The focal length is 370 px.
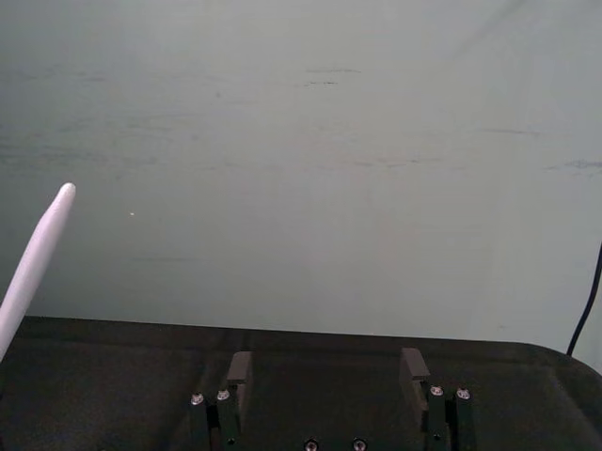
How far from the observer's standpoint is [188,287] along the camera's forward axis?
2.400 ft

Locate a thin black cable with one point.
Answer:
[590, 301]

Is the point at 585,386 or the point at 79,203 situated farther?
the point at 79,203

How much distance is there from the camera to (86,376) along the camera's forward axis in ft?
1.061

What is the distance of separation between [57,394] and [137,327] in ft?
0.289

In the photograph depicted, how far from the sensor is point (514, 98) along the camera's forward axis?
592mm

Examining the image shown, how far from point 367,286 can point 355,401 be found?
415mm

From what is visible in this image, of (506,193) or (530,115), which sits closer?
(530,115)

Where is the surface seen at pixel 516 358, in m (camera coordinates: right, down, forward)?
(0.208, 0.127, 0.353)

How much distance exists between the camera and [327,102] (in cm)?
61.3

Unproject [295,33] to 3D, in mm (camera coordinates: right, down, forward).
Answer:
(-7, -308, 586)

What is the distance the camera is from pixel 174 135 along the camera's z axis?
2.124ft

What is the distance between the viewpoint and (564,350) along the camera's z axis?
71.7 centimetres

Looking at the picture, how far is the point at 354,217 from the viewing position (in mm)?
666

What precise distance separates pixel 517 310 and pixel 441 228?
0.226 m

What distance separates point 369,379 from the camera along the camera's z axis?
321 millimetres

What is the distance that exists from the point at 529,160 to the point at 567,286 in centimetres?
25.4

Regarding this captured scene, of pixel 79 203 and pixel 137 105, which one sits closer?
pixel 137 105
